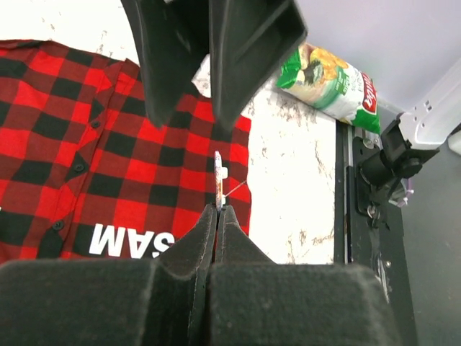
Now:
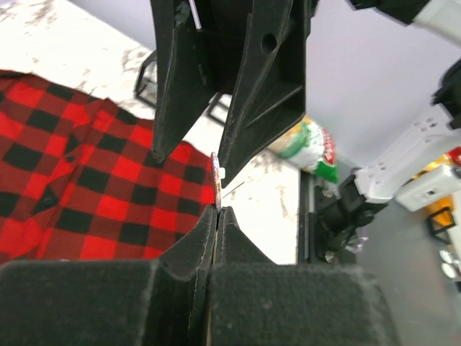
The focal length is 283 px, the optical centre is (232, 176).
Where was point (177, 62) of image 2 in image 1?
moved
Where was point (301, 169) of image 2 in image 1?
[338, 120]
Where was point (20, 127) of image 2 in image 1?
[46, 97]
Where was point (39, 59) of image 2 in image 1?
[55, 25]
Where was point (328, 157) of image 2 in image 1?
[369, 104]
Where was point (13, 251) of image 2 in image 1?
[52, 216]
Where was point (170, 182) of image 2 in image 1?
[197, 142]
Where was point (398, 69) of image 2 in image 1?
out of view
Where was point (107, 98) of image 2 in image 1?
[127, 59]
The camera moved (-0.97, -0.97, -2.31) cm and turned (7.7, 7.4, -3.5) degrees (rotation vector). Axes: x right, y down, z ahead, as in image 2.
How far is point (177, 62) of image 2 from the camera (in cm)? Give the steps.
Same point in image 1: it moved, so can't triangulate
Depth by eye ≈ 17.6 cm
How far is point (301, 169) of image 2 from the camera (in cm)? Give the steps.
Same point in image 1: (338, 120)
Lens distortion: small
Corrected for the turn = (338, 120) rotated by (-7.7, -7.4, 3.5) degrees = (299, 165)
Shift in y = 165 - 169 = -4 px, too small to triangulate
Depth by eye ≈ 71.5 cm
